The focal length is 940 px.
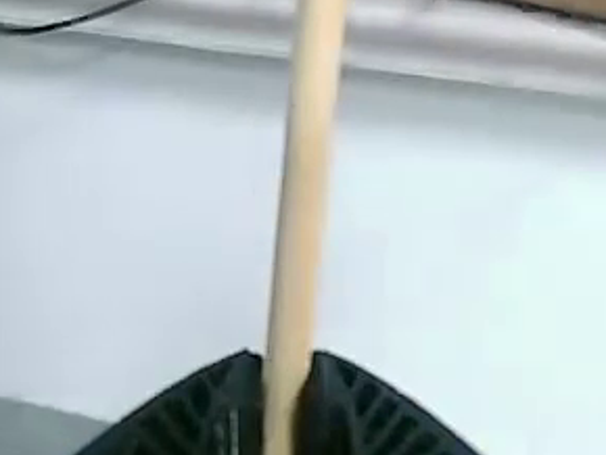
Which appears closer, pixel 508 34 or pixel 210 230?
pixel 508 34

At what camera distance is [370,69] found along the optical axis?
0.42m

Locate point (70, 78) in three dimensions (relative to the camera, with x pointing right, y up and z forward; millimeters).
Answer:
(-116, 75, 474)

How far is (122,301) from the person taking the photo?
0.53 meters

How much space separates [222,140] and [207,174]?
0.068 ft

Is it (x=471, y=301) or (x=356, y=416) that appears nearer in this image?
(x=356, y=416)

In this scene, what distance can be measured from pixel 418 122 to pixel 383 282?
3.43 inches

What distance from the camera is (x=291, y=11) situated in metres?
0.39

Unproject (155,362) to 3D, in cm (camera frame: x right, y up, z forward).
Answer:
(-8.2, -7.5, 53.5)

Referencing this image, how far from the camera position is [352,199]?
45.1 cm

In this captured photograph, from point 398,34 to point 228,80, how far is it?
10.2cm

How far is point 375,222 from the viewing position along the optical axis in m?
0.45

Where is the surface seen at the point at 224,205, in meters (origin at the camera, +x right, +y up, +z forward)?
(-0.039, 0.011, 0.477)

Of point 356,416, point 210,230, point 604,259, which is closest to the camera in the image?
point 356,416

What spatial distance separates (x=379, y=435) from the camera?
11.2 cm

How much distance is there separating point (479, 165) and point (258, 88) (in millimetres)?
110

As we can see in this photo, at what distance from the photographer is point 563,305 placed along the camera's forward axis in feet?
1.44

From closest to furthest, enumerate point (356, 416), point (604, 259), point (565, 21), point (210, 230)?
1. point (356, 416)
2. point (565, 21)
3. point (604, 259)
4. point (210, 230)

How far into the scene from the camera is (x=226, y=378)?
125 mm

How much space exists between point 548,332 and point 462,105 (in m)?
0.12

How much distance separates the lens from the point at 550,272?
0.43 metres

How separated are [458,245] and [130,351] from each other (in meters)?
0.20
